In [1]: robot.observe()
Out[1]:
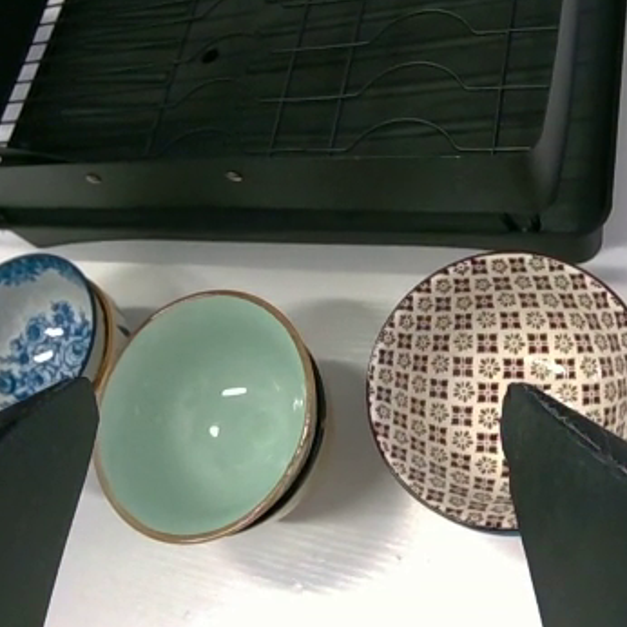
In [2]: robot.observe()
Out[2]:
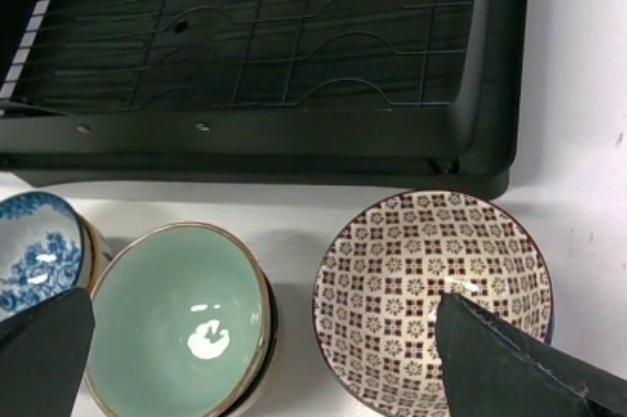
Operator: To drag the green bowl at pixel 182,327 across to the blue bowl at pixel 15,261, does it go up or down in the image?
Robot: Up
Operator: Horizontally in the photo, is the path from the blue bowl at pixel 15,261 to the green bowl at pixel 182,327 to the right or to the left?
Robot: Right
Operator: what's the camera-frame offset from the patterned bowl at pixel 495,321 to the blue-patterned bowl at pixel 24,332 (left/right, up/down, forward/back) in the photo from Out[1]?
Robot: Left 0.276 meters / down 0.009 meters / forward 0.122 meters
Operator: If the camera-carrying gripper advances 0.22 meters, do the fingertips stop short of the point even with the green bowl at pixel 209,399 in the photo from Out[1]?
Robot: No
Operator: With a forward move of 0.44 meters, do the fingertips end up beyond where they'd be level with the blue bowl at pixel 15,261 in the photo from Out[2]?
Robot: Yes
